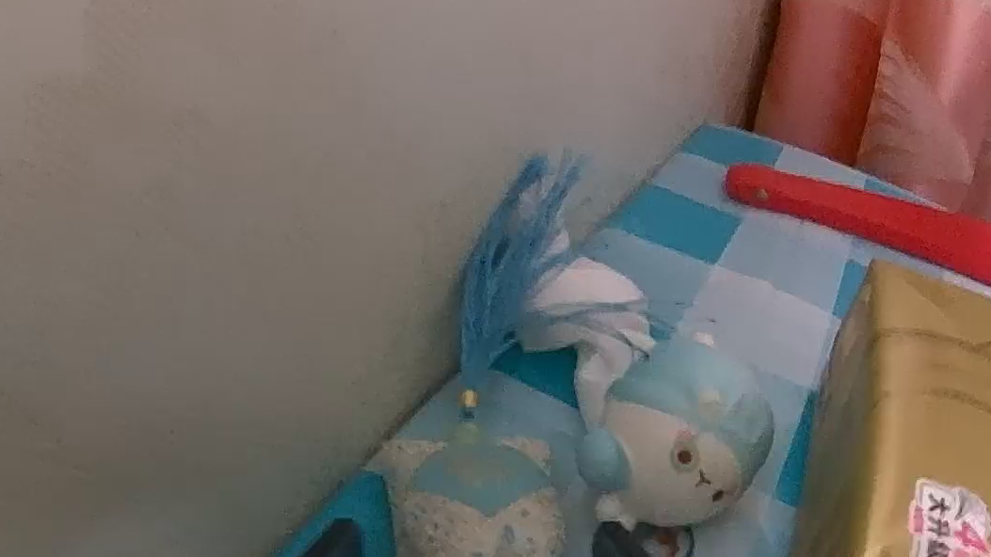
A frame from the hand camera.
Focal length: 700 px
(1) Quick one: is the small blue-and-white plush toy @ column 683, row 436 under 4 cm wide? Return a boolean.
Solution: false
